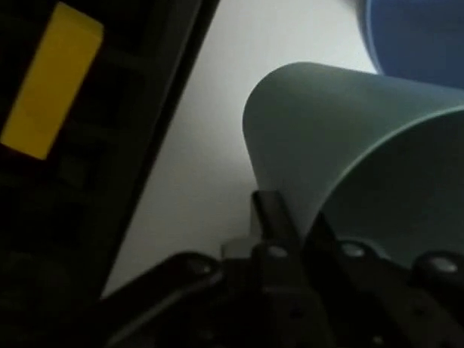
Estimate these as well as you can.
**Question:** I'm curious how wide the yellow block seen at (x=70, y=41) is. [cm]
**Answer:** For the yellow block seen at (x=70, y=41), the width is 2.7 cm.

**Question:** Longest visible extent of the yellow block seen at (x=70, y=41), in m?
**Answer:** From one end to the other, the yellow block seen at (x=70, y=41) is roughly 0.085 m.

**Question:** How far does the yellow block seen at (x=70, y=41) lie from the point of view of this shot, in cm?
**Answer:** The yellow block seen at (x=70, y=41) lies at roughly 28.2 cm from the camera.

